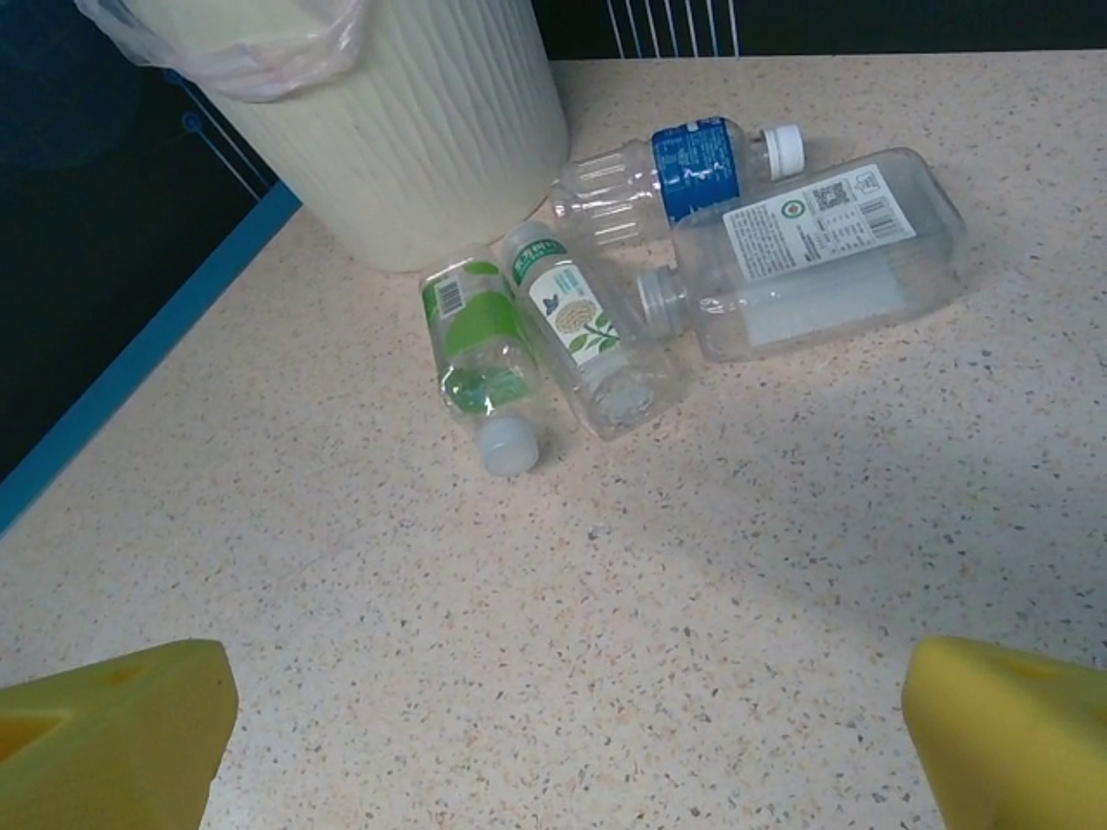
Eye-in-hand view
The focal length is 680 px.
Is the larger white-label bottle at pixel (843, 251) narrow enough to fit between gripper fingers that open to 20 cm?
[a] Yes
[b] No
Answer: [a]
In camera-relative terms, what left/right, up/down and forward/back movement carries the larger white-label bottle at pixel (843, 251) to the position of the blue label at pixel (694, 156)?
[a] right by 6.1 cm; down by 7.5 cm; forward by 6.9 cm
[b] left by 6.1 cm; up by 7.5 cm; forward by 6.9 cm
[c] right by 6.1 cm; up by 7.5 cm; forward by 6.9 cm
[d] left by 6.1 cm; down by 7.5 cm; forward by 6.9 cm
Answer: [b]
